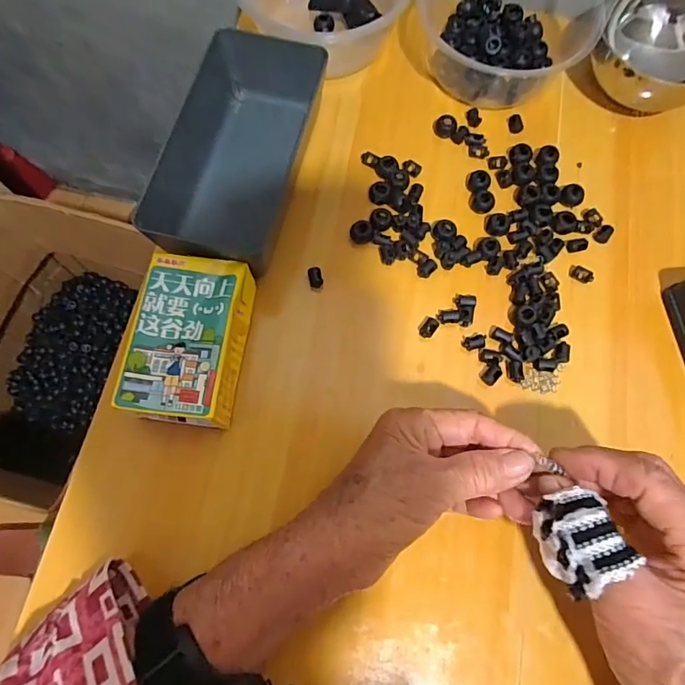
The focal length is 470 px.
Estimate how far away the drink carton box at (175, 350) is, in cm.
31.4
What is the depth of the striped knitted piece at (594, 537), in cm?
23.0
